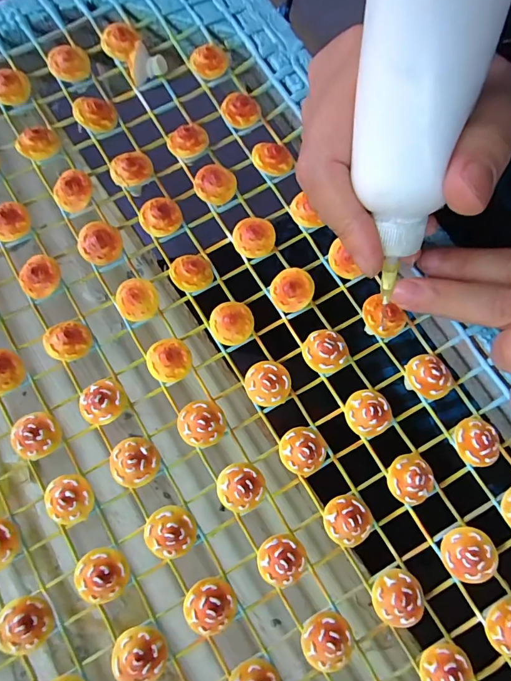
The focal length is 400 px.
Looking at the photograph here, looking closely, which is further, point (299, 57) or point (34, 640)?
point (299, 57)

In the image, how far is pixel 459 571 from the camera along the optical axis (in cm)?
14.2

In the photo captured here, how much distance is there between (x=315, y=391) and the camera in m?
0.175

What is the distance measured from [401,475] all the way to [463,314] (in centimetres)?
7.1

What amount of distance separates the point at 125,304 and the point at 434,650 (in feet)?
0.624

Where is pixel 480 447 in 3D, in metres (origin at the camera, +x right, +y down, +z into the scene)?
(0.093, 0.046, 0.156)

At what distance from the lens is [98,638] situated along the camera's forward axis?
16.8 cm

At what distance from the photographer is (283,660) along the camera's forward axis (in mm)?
163

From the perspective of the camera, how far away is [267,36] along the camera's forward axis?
232 millimetres

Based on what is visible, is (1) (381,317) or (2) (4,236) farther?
(2) (4,236)

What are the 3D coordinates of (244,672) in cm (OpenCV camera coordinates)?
(-0.4, 12.7, 13.5)

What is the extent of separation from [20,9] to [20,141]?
8.6 cm

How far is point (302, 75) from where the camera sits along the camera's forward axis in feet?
0.734

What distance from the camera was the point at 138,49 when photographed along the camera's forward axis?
0.220 metres

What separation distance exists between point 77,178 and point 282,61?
124 millimetres

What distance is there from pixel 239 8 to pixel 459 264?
0.187m

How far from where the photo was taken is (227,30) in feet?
0.779

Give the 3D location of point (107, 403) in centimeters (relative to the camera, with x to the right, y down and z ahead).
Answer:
(-6.2, 3.0, 16.9)

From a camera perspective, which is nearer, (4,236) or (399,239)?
(399,239)

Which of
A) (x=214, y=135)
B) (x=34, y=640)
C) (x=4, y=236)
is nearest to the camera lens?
(x=34, y=640)

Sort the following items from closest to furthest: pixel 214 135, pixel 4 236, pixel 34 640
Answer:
pixel 34 640, pixel 4 236, pixel 214 135

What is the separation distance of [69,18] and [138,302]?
0.174m

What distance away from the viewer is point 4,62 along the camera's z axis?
234mm
